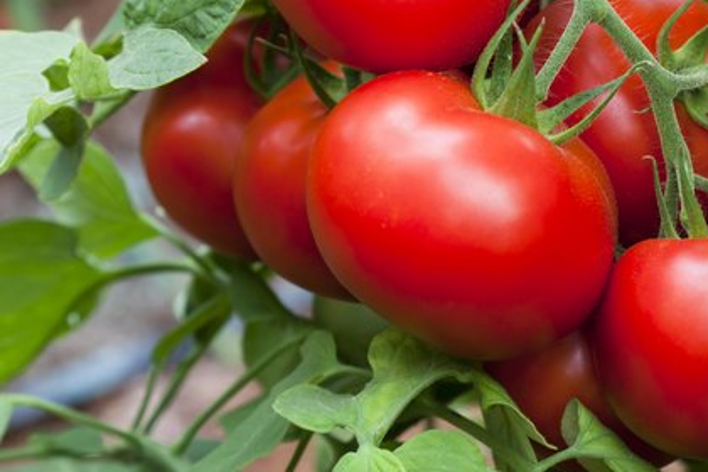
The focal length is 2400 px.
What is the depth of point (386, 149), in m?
0.598
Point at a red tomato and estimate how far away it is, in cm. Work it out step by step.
Location: (459, 216)
Endpoints: (321, 128), (594, 304)
Apparent size = √((594 - 321)² + (304 - 128)²) = 325 px
Real size ≈ 8.1 cm
Distance from the camera = focal length · real size / apparent size = 2400 · 8.1 / 325 = 59.8 cm
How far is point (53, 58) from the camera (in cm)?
64.0
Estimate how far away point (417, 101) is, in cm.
60.7
